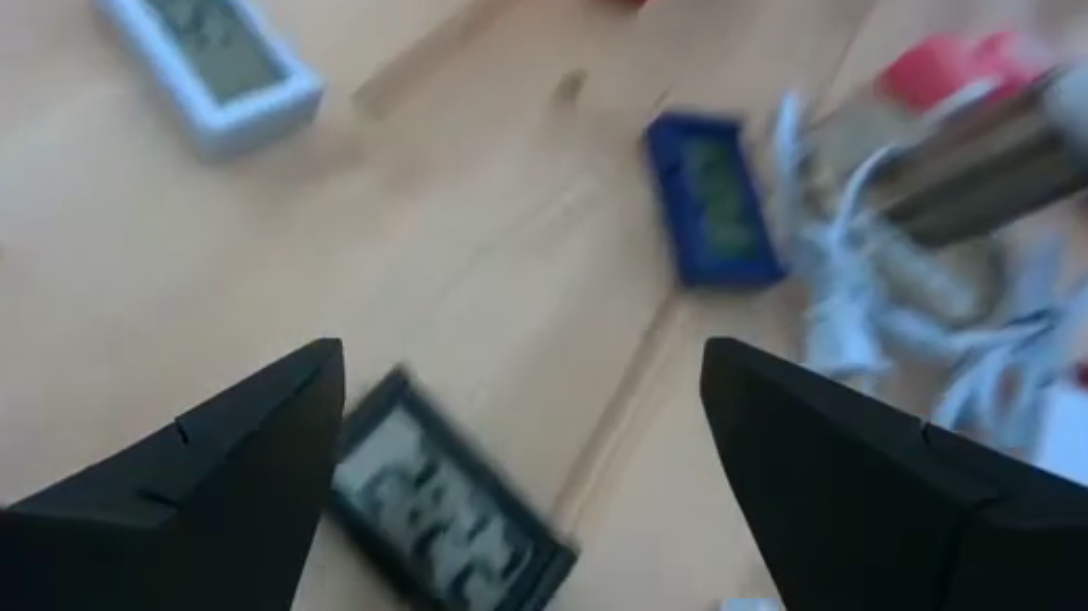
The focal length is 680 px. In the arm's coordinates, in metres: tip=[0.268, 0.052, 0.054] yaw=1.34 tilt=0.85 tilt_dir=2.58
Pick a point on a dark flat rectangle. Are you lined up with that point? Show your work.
Dark flat rectangle: at (444, 511)
Going straight down, the gripper lands at: (419, 428)
Error right in the picture ≈ 0.007 m
Error up in the picture ≈ -0.019 m
Picture right, in the arm's axes = (cos(yaw), sin(yaw)) = (cos(1.34), sin(1.34)) = (0.229, 0.973)
Picture up, in the arm's axes = (-sin(yaw), cos(yaw)) = (-0.973, 0.229)
Move = error right * picture right + error up * picture up = 0.007 * (0.229, 0.973) + (-0.019) * (-0.973, 0.229) = (0.020, 0.002) m
Goal = tip + move = (0.268, 0.052) + (0.020, 0.002) = (0.288, 0.054) m
Distance to move = sqrt(0.020^2 + 0.002^2) = 0.02010 m
Lined up (within 0.02 m)? 0.02010 >= 0.02, so no
